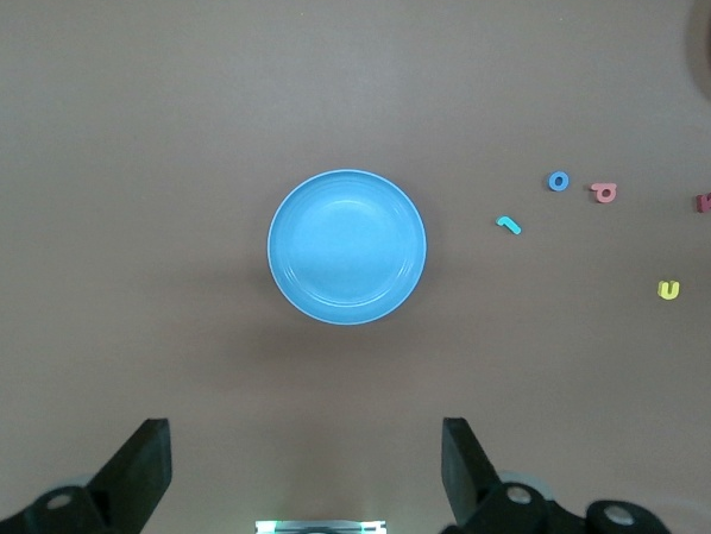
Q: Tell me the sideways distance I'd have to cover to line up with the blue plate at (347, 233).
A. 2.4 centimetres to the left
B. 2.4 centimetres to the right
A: B
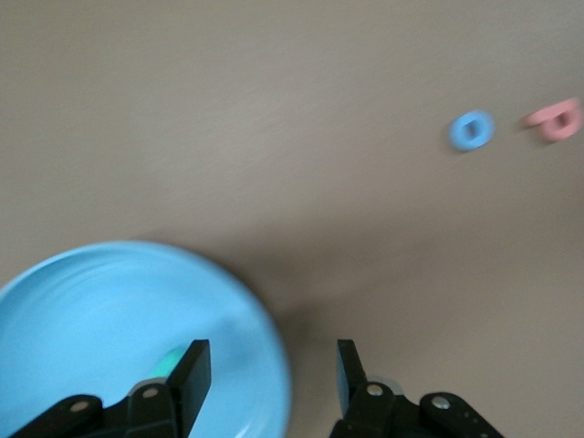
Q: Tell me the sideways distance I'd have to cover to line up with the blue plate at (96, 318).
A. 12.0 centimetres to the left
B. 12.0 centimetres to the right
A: A
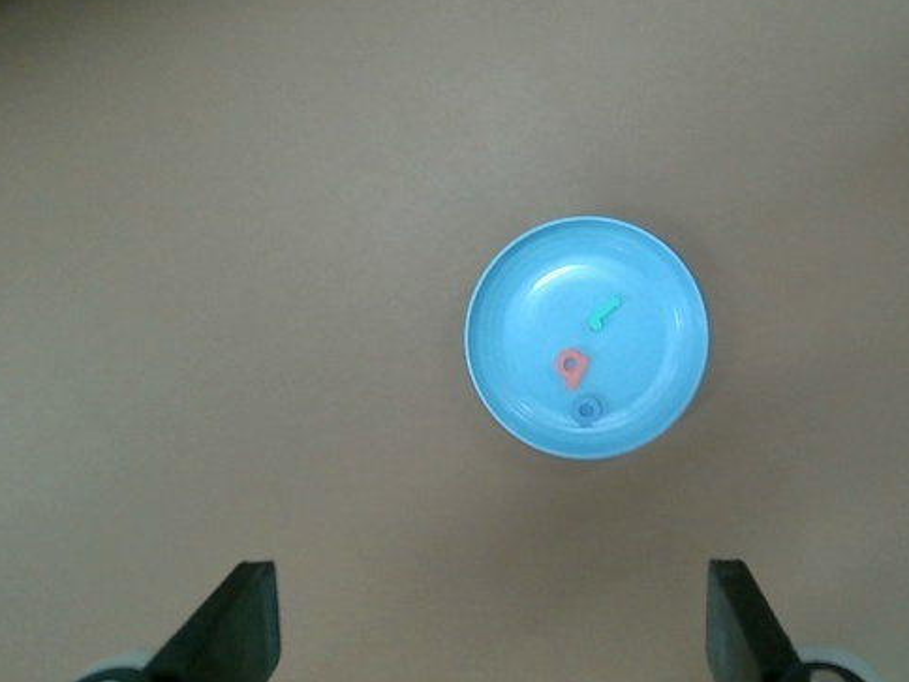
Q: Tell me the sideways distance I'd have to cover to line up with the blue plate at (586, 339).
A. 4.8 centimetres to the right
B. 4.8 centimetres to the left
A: A
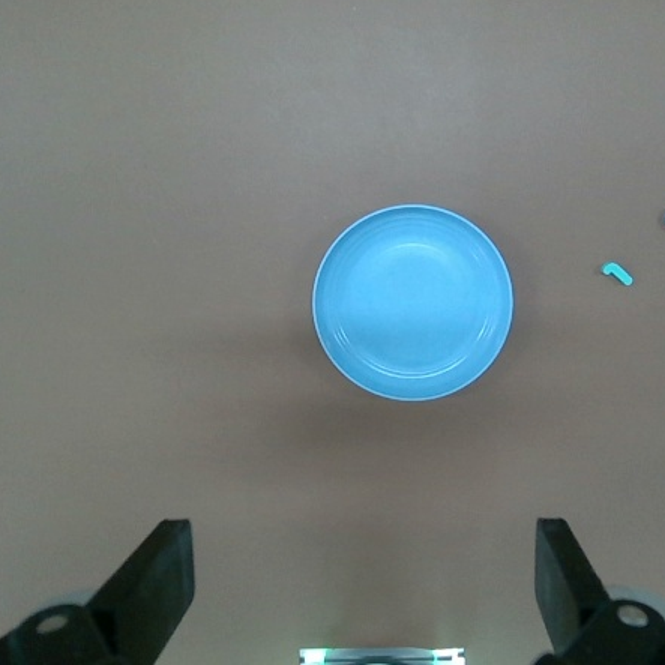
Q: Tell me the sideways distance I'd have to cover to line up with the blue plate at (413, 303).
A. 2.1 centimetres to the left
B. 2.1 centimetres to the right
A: B
